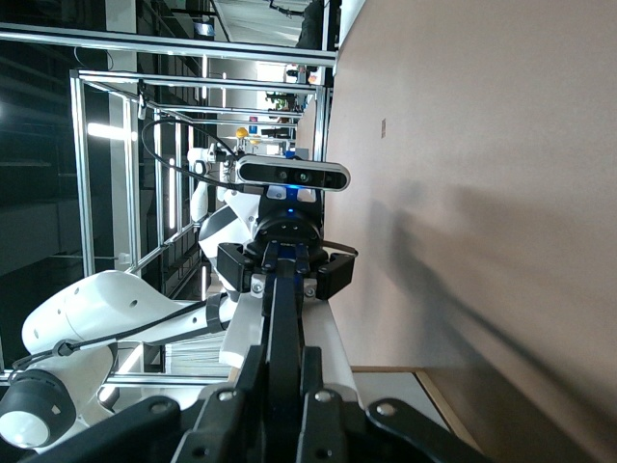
1. Say how far the surface at [515, 440] is from the surface at [385, 105]. (in meters) Format: JSON
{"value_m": 0.49}
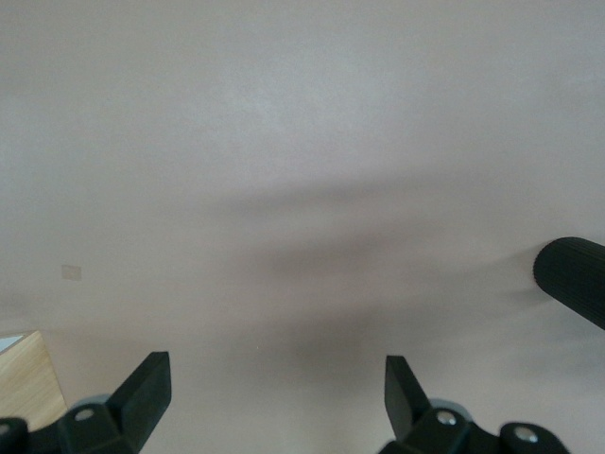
2. Say how far the surface at [461, 129] is from the surface at [398, 382]. (in meters) Format: JSON
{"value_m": 0.45}
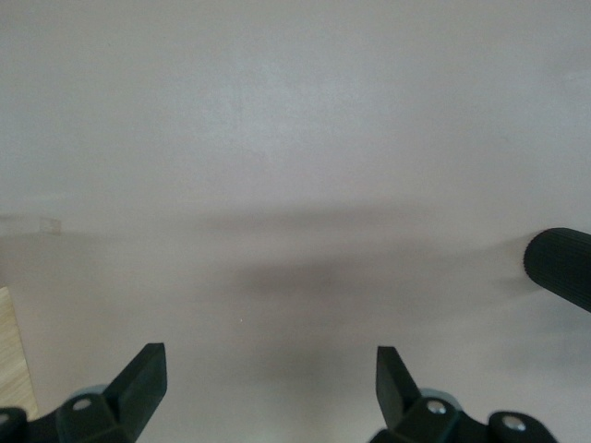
3. Say how far the surface at [464, 384] is from the surface at [555, 285]. (in meters) Format: JSON
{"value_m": 0.22}
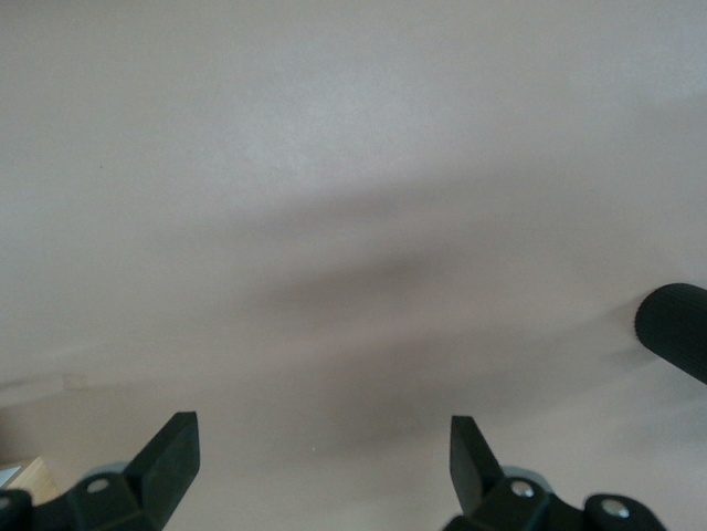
4. Say how far the surface at [686, 300] is from the surface at [199, 122]. (in meters) Format: JSON
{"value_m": 0.58}
